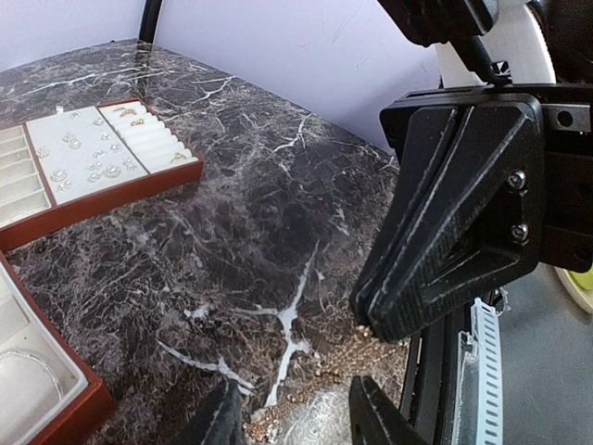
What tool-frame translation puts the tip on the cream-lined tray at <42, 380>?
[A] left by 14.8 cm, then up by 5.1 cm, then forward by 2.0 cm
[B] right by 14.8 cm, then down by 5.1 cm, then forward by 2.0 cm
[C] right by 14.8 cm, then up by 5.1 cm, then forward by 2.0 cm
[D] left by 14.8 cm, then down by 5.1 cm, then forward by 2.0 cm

D

